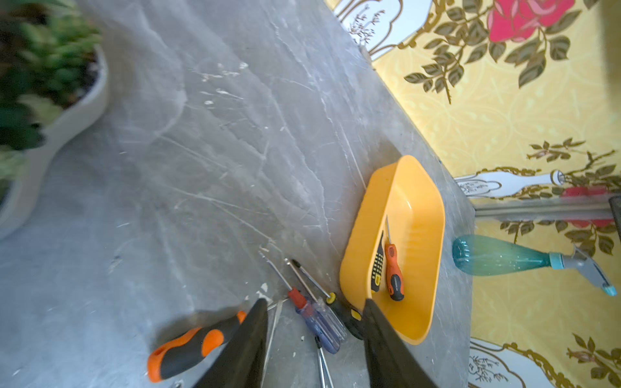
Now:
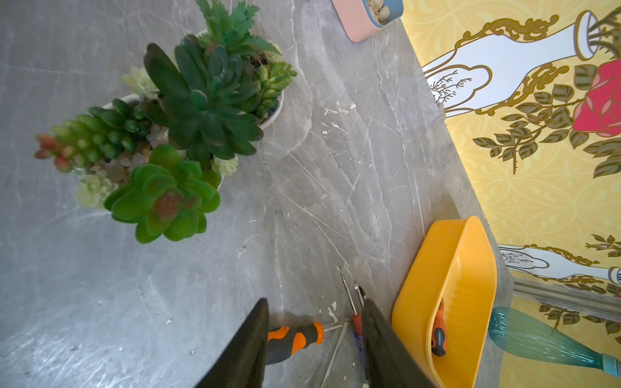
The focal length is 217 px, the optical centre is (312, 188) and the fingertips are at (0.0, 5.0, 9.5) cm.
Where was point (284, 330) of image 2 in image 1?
[191, 334]
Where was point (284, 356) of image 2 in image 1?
[193, 362]
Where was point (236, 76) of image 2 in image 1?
out of view
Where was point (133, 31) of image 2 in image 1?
out of view
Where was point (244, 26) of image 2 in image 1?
out of view
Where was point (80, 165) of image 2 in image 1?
out of view
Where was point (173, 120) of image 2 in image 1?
out of view
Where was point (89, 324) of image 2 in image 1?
out of view
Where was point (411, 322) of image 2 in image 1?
[355, 277]
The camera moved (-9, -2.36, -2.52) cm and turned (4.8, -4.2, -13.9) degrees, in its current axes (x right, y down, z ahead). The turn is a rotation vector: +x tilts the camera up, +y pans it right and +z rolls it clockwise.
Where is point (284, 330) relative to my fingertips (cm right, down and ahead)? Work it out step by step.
Same point in image 1: (191, 334)
Lens distortion: small
Without the rotation = (191, 334) rotated by (-4.8, 4.2, 13.9) degrees = (172, 322)
Shift in x = 172 − 284 = -112 px
Pixels from centre = 172 − 312 = -140 px
Depth = (focal length × move right − pixels from centre × move ahead) ÷ shift = (217 × (-9) − (-140) × (-2.52)) ÷ (-112) = (-1953 − 352.8) ÷ (-112) = -2305.8 ÷ (-112) = 20.6 cm
Right of the camera ≈ -2.6 cm
Down from the camera ≈ 12.7 cm
From the fingertips = (right, down, depth) − fingertips = (-2.6, 12.7, 20.6) − (0.0, 5.0, 9.5) = (-2.6, 7.7, 11.1) cm
Would the fingertips close on that exact spot? no
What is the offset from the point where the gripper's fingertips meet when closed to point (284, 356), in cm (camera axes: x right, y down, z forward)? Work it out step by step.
Same point in image 1: (193, 362)
Lens distortion: small
Without the rotation = (193, 362) rotated by (-4.8, 4.2, 13.9) degrees = (165, 351)
Shift in x = 165 − 284 = -119 px
Pixels from centre = 165 − 312 = -147 px
Depth = (focal length × move right − pixels from centre × move ahead) ÷ shift = (217 × (-9) − (-147) × (-2.52)) ÷ (-119) = (-1953 − 370.44) ÷ (-119) = -2323.44 ÷ (-119) = 19.5 cm
Right of the camera ≈ -2.5 cm
Down from the camera ≈ 14.2 cm
From the fingertips = (right, down, depth) − fingertips = (-2.5, 14.2, 19.5) − (0.0, 5.0, 9.5) = (-2.5, 9.2, 10.0) cm
Would the fingertips close on that exact spot? no
